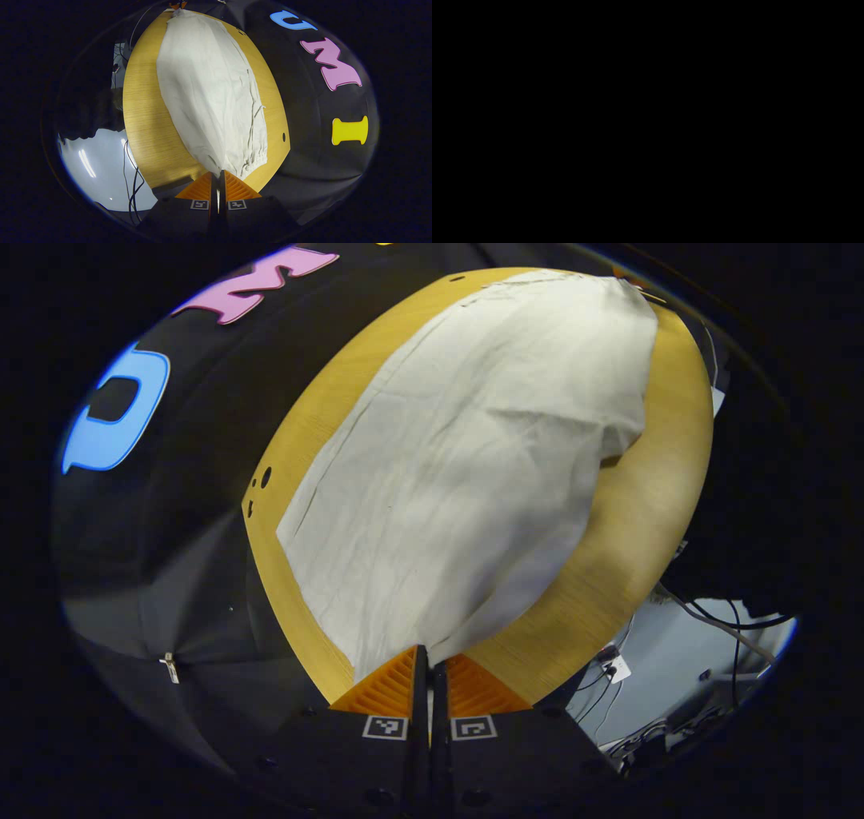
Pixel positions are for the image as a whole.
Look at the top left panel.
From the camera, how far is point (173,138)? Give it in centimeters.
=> Estimated at 16.0 cm.
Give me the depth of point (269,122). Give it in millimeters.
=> The camera is 379 mm from point (269,122).
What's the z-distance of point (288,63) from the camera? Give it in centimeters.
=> The depth is 46.6 cm.
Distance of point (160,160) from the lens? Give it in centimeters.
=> 14.1 cm from the camera.
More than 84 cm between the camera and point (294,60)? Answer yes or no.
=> no
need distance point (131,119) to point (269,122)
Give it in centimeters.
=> Estimated: 41.4 cm.
